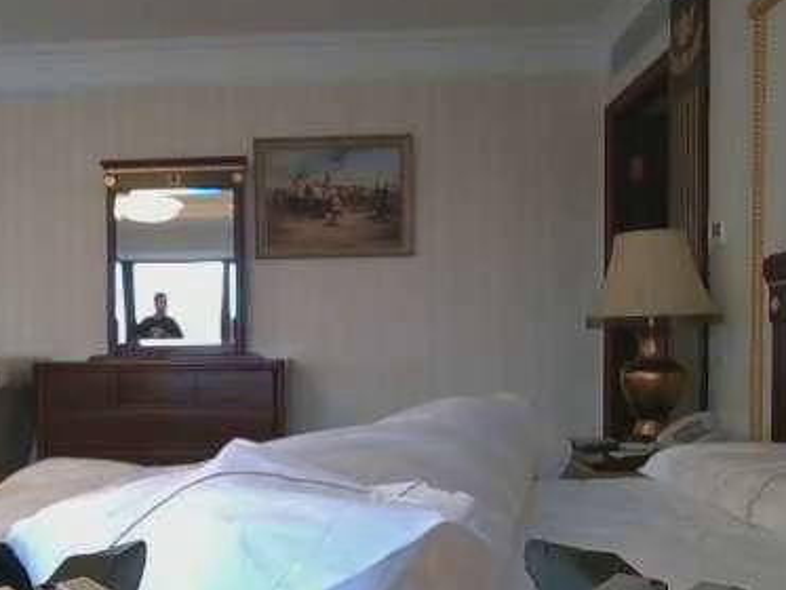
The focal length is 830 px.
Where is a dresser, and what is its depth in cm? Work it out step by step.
Pixel: (169, 409)
Endpoints: (35, 414), (284, 407)
Span in the image = √((284 - 35)² + (414 - 407)²) = 249 px
Actual span ≈ 114.9 cm
Distance = focal length × actual span / span in the image = 830 × 114.9 / 249 = 383.0 cm
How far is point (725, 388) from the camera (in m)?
2.750
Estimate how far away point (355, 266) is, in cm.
416.3
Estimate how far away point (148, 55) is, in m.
4.193
